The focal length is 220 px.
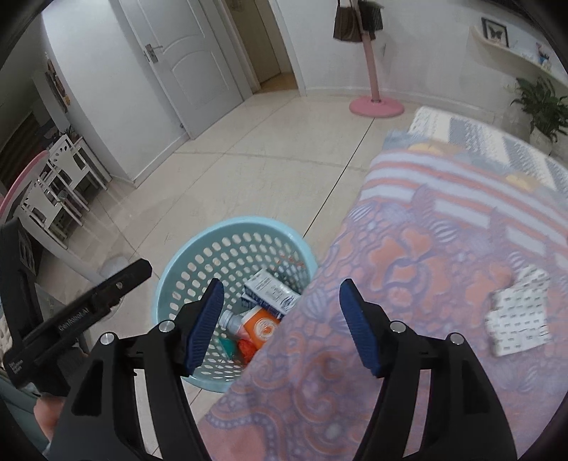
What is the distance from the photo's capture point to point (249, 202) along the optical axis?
934 millimetres

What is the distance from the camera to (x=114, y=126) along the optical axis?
3.933 feet

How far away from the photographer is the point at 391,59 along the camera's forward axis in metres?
1.009

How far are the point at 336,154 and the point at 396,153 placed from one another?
763 mm

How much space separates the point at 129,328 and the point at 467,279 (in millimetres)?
1075

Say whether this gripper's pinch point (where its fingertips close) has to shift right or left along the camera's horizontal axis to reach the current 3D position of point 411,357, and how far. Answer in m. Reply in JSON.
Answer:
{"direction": "right", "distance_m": 0.040}

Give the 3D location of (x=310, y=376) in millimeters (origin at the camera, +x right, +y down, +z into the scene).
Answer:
(20, 109, 136)

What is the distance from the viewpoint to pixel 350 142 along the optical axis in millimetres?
1006

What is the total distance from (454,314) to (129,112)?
2.053 metres

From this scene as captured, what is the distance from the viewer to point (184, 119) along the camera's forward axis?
1.615m

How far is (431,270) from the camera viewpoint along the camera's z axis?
6.22 inches

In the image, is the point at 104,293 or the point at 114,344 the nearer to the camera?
the point at 114,344

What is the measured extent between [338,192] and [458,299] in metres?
0.718

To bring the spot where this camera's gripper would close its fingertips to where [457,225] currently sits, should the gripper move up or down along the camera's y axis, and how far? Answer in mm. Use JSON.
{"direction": "up", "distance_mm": 42}

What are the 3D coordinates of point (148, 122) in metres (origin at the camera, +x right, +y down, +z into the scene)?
(-1.140, -0.912, 1.421)

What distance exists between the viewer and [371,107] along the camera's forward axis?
1.161 metres

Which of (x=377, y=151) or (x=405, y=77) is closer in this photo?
(x=377, y=151)

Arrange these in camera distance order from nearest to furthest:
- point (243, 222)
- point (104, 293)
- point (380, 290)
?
point (104, 293) → point (380, 290) → point (243, 222)

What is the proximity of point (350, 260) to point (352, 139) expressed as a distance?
1.013m

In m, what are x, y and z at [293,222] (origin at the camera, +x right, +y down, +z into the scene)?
(0.036, -0.030, 0.792)

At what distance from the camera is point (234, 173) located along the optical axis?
3.699 feet

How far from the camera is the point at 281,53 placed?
7.926ft

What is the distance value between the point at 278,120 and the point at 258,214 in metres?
0.907

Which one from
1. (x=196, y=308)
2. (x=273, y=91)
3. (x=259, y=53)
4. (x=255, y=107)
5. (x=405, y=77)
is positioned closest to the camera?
(x=196, y=308)

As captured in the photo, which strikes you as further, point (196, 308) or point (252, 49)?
point (252, 49)

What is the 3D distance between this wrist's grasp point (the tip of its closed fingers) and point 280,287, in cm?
29.8

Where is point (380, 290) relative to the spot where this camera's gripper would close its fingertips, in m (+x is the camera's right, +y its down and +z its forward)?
(0.079, 0.013, 0.036)
